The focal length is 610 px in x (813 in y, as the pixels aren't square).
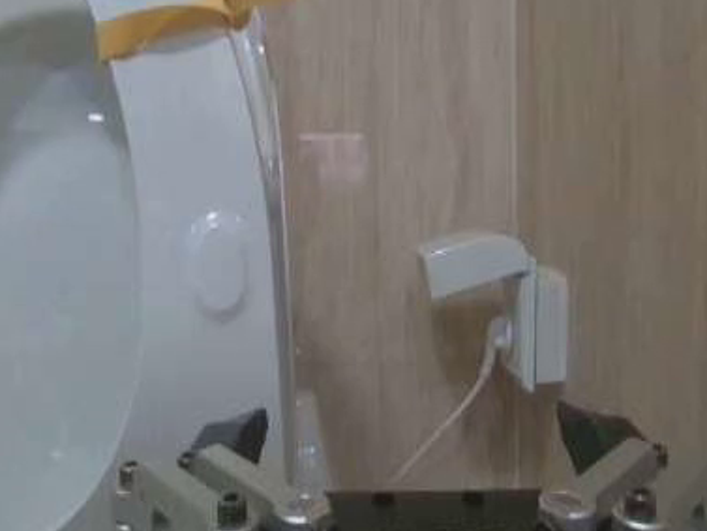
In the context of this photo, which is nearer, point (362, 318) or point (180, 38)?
point (180, 38)

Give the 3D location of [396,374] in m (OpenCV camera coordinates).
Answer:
(0.055, 0.100, 0.756)

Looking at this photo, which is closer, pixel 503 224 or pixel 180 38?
pixel 180 38

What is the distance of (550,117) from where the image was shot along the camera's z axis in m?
0.758

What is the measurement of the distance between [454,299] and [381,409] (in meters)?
0.138

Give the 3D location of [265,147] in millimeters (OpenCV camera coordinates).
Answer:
(-53, -55, 378)

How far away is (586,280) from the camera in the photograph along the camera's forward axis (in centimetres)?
66.3

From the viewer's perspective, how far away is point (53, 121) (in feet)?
1.569

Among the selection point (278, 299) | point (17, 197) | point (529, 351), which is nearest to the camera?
point (278, 299)

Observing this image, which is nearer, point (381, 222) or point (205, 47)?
point (205, 47)

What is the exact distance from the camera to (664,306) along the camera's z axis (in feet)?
1.708

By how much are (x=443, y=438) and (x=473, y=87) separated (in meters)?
0.336

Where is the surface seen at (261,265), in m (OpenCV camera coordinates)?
(-0.052, 0.000, 0.355)

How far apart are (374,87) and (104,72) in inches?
14.34

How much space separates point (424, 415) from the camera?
0.757 m

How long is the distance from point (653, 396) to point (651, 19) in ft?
0.851

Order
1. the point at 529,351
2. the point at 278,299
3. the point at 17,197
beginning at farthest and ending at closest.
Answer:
the point at 529,351
the point at 17,197
the point at 278,299

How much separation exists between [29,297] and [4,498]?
108mm

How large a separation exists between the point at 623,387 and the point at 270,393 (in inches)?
15.86

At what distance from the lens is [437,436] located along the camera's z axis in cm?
75.1

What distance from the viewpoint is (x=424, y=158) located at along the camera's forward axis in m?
0.766

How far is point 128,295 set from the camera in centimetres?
46.6

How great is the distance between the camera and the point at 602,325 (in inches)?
24.74
